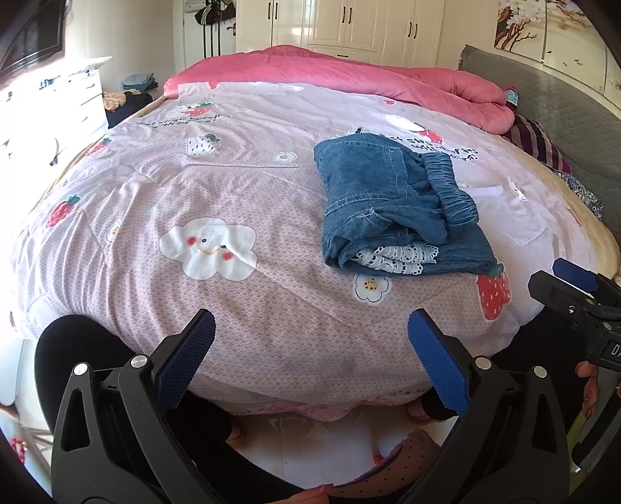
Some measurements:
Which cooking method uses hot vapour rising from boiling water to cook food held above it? Steaming
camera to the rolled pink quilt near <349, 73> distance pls It's roughly 26.1 inches from the lens.
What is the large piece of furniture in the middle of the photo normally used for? Sleeping
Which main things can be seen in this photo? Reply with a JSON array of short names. ["bed", "strawberry-print bedspread", "folded denim garment", "rolled pink quilt", "grey headboard", "white cabinets", "wall pictures", "black gripper jaws"]
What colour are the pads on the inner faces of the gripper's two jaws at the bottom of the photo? Blue
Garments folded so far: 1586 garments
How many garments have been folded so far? 1586 garments
